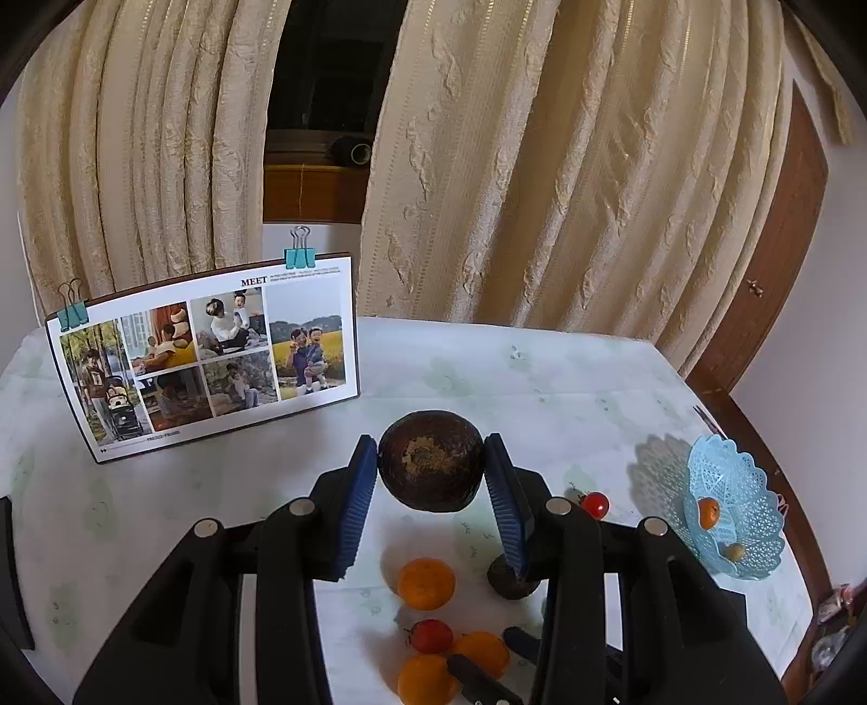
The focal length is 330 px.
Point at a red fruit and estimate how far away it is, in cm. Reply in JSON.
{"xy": [428, 635], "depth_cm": 15.6}
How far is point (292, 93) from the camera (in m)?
0.530
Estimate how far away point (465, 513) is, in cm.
25.6
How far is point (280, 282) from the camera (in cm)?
24.9
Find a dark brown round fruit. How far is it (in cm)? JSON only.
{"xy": [432, 466], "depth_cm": 11.2}
